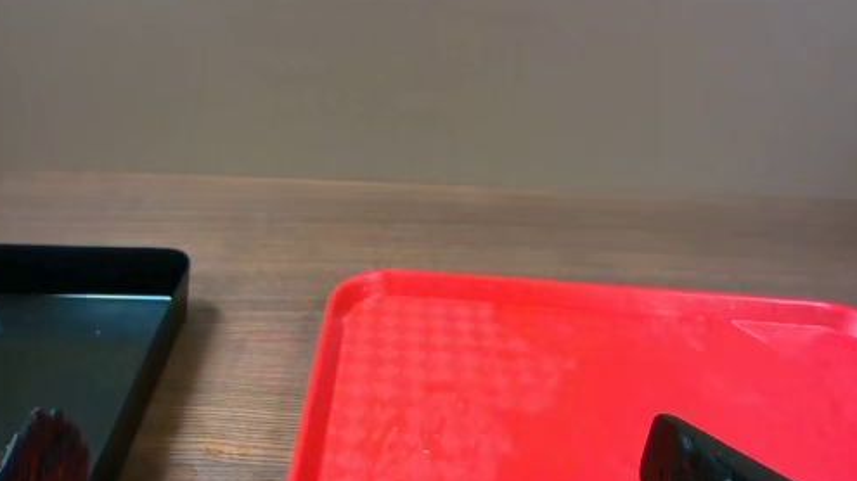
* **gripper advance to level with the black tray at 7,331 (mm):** 238
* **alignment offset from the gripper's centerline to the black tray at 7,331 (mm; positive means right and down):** [-237, 140]
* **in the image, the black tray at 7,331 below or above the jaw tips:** above
